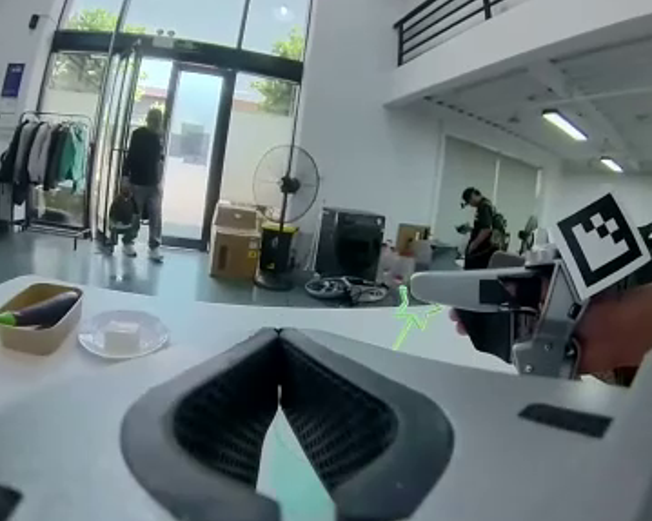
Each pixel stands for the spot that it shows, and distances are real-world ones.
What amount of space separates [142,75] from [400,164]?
3.959 metres

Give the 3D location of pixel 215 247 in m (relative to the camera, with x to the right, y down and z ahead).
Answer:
(-1.180, -0.108, 2.798)

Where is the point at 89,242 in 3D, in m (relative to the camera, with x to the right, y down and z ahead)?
(-2.950, -0.085, 2.717)

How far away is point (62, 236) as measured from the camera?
2.580m

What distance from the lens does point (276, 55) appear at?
308.4cm

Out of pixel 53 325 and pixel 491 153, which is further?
pixel 491 153

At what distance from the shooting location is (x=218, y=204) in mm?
3121

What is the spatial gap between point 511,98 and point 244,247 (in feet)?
12.852

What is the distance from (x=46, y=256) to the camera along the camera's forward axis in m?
1.983

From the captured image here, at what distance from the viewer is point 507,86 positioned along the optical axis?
2631mm

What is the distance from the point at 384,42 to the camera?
3370 mm

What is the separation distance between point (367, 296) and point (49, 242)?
148.03 inches

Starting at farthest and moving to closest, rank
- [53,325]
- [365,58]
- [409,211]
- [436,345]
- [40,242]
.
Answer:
1. [409,211]
2. [365,58]
3. [40,242]
4. [436,345]
5. [53,325]

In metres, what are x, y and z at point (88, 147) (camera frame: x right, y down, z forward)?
(-2.918, -1.266, 2.397)

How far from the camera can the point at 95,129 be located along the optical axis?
2451mm

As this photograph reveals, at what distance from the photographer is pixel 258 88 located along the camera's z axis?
3207 mm

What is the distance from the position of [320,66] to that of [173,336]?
3906 millimetres

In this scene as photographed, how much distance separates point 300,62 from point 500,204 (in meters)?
4.546

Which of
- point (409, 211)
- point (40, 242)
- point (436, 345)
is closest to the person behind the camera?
point (436, 345)

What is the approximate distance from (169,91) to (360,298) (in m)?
3.489

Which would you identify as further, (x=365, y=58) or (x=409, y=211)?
(x=409, y=211)

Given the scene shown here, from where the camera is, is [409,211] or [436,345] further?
[409,211]

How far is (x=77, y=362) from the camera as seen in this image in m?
0.312
